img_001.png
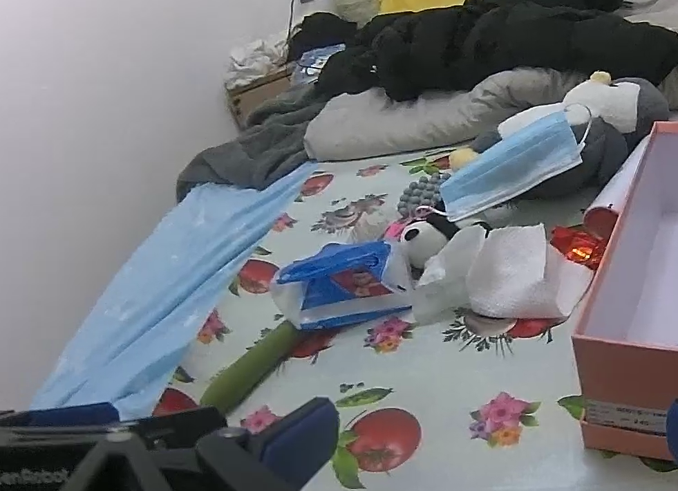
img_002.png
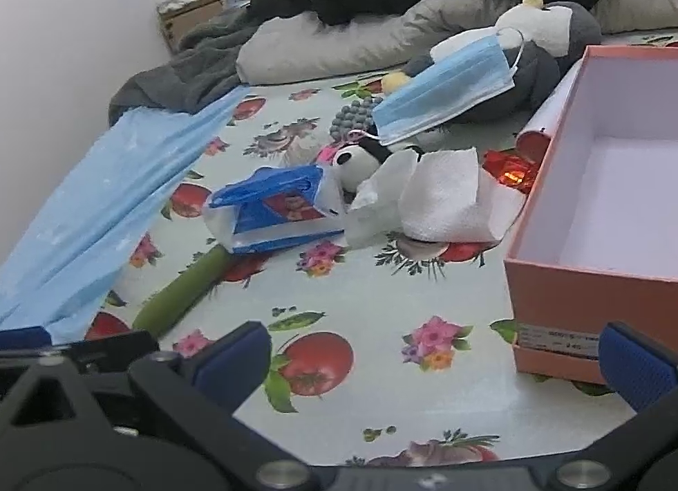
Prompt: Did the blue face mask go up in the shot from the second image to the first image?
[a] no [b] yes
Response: a

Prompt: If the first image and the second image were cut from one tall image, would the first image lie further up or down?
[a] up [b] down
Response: a

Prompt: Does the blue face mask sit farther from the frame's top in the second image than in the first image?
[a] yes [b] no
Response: b

